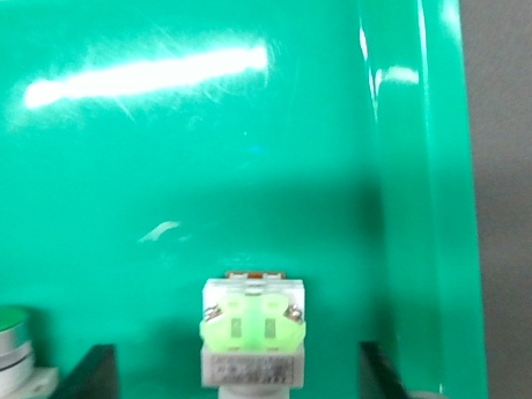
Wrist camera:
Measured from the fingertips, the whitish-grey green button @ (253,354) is 1.2 cm away.
